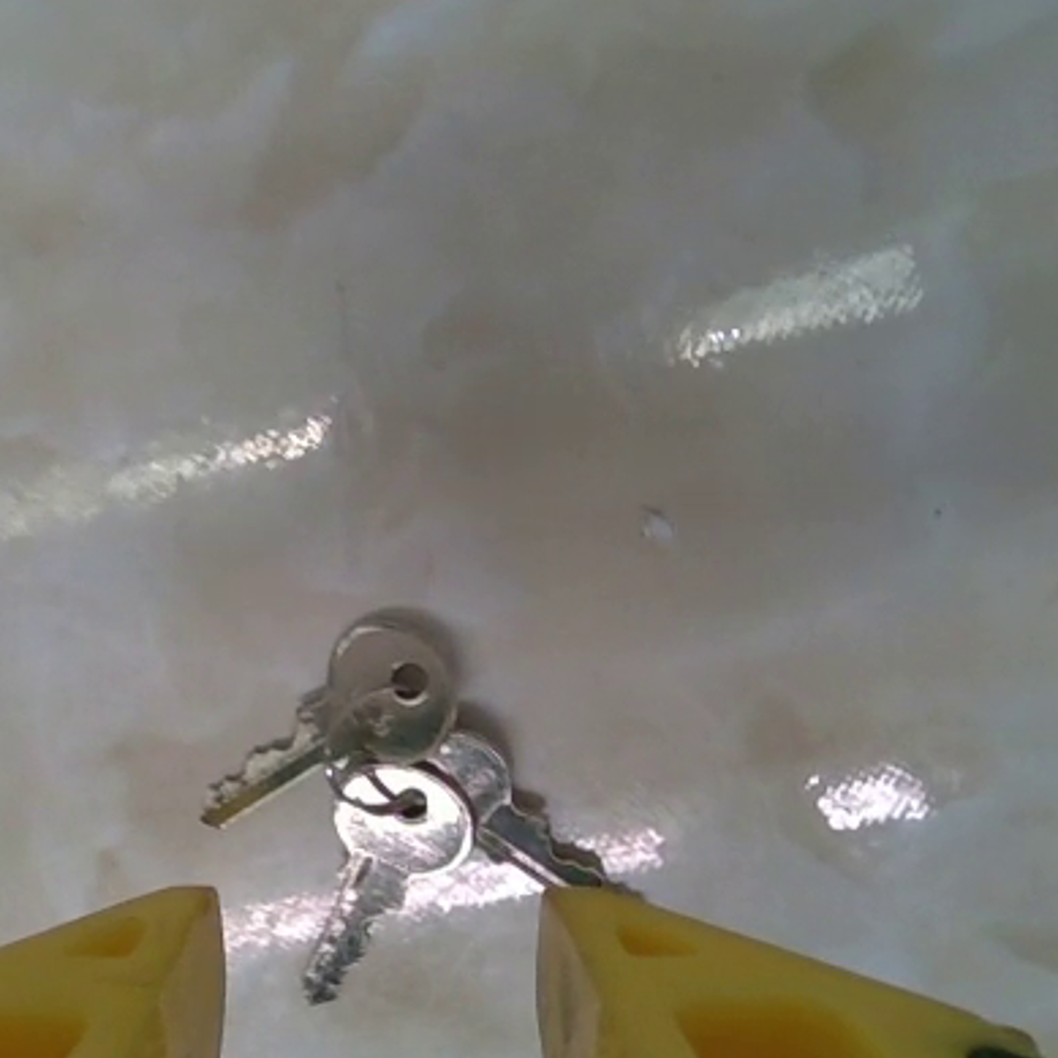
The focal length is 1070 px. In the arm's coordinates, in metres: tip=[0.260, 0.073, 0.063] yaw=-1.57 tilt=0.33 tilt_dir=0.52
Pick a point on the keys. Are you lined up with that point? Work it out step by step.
Keys: at (393, 673)
Spot straight below the gripper: (441, 731)
Gap right in the picture ≈ -0.007 m
Gap up in the picture ≈ 0.008 m
Picture right, in the arm's axes = (cos(yaw), sin(yaw)) = (cos(-1.57), sin(-1.57)) = (0.001, -1.000)
Picture up, in the arm's axes = (-sin(yaw), cos(yaw)) = (1.000, 0.001)
Move = gap right · picture right + gap up · picture up = -0.007 · (0.001, -1.000) + 0.008 · (1.000, 0.001) = (0.008, 0.007) m
Goal = tip + move = (0.260, 0.073) + (0.008, 0.007) = (0.268, 0.080) m
Length of the move = √(0.008² + 0.007²) = 0.011 m
Lined up (within 0.02 m)? 0.011 < 0.02, so yes
